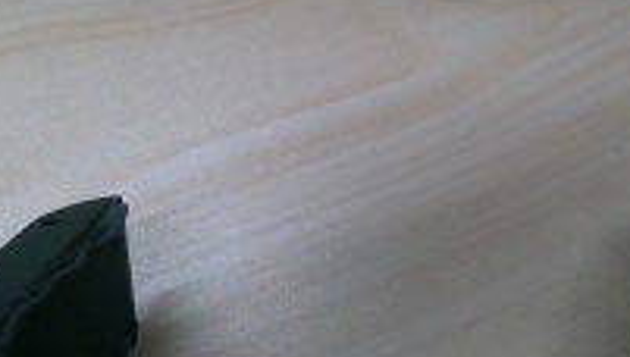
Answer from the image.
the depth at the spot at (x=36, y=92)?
130mm

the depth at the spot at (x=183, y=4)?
140mm

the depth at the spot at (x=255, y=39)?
135mm

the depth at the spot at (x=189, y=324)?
106mm

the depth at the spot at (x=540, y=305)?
105mm

